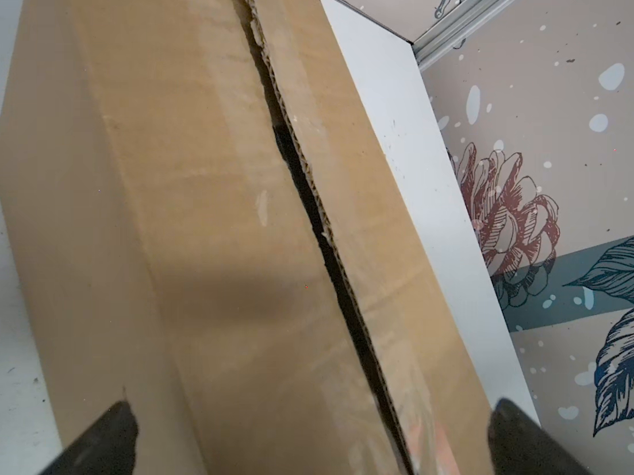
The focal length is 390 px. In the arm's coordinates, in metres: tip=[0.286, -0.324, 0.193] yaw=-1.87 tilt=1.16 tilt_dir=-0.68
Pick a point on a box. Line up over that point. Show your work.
Box: pixel (208, 217)
Going straight down, the gripper lands at: (263, 423)
Error right in the image ≈ -0.024 m
Error up in the image ≈ 0.051 m
Image right, in the arm's axes = (cos(yaw), sin(yaw)) = (cos(-1.87), sin(-1.87)) = (-0.295, -0.956)
Image up, in the arm's axes = (-sin(yaw), cos(yaw)) = (0.956, -0.295)
Move = error right · image right + error up · image up = -0.024 · (-0.295, -0.956) + 0.051 · (0.956, -0.295) = (0.056, 0.008) m
Goal = tip + move = (0.286, -0.324) + (0.056, 0.008) = (0.342, -0.316) m
Distance to move = √(0.056² + 0.008²) = 0.057 m
Lined up before moving (within 0.02 m)? 0.057 ≥ 0.02, so no
